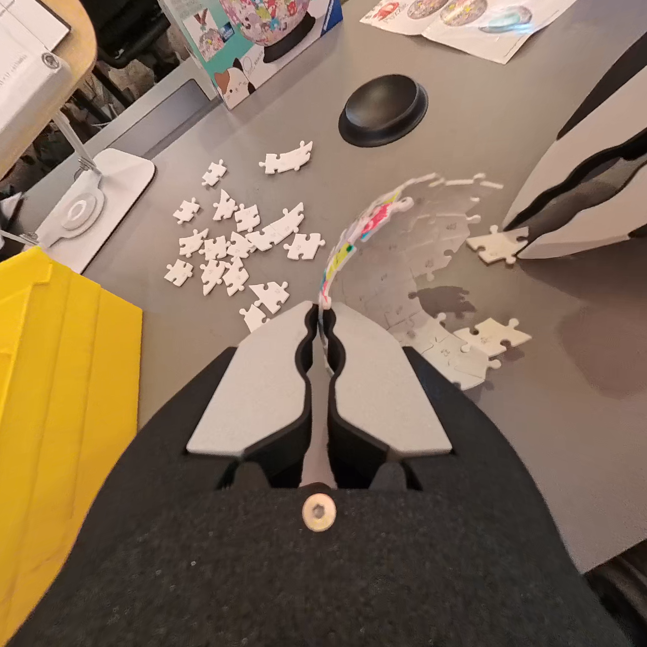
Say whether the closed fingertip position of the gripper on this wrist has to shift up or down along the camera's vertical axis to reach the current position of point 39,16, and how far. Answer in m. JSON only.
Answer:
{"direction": "up", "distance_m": 0.276}

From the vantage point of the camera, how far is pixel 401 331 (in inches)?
7.65

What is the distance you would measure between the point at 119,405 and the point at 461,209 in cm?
30.6

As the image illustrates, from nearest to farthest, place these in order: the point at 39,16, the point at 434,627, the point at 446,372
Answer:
1. the point at 434,627
2. the point at 446,372
3. the point at 39,16

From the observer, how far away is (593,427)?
0.510ft

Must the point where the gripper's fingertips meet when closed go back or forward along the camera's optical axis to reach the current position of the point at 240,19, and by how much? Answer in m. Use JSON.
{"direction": "forward", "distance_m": 0.167}

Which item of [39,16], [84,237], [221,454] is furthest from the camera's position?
[84,237]

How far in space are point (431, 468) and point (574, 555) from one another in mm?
162

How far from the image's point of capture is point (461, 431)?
0.067 metres

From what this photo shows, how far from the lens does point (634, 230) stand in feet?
0.455

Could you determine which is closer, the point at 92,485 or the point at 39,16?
the point at 92,485

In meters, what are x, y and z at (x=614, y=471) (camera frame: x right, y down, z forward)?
(0.158, 0.080, 0.147)

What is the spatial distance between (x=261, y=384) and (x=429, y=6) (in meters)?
0.470

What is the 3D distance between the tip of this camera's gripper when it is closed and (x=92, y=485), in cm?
22.1

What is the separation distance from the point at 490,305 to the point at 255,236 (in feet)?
0.723

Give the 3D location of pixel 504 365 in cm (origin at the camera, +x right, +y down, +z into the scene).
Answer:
(11.9, 2.8, 17.9)

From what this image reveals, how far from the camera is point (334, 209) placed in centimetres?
26.4

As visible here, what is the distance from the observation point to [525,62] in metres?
0.249

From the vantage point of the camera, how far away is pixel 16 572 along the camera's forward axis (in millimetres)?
151

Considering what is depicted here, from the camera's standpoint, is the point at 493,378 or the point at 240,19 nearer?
the point at 493,378

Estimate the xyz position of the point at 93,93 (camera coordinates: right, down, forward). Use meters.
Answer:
(-1.750, -1.752, 2.068)

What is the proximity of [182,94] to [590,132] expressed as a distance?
0.526 m

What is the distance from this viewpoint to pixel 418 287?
8.42 inches

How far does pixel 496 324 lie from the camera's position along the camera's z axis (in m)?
0.182

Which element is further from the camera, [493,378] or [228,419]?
[493,378]

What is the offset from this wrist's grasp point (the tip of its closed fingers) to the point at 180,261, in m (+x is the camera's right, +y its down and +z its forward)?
(-0.158, -0.059, 0.161)

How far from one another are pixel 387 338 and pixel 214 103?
471 millimetres
